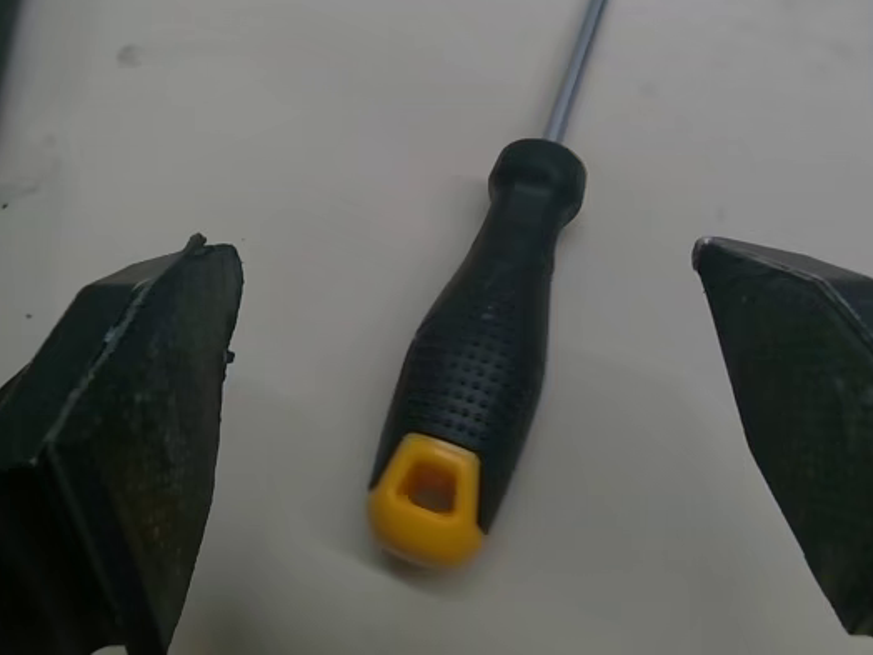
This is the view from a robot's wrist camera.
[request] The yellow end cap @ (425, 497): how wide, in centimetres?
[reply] I'd say 1.7 centimetres.
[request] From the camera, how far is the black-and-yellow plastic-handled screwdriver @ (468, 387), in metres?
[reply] Roughly 0.112 metres from the viewpoint.
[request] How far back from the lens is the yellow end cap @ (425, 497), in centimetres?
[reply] Depth: 10.8 centimetres.
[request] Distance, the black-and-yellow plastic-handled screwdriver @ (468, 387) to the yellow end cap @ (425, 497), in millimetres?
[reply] 20 millimetres
